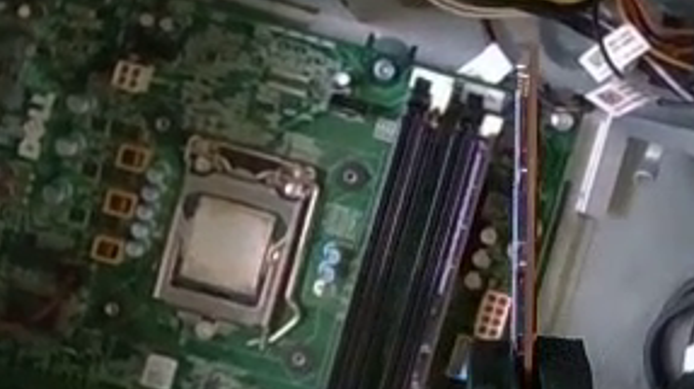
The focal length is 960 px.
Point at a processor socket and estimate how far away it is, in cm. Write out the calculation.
Position in the image: (247, 201)
Edge pixels: (219, 320), (256, 153)
Size in pixels = sqrt((256 - 219)**2 + (320 - 153)**2) = 171 px
Real size ~ 6.7 cm
Depth = focal length * real size / size in pixels = 960 * 6.7 / 171 = 37.6 cm
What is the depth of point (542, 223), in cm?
38.0
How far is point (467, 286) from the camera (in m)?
0.370
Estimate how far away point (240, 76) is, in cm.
37.0
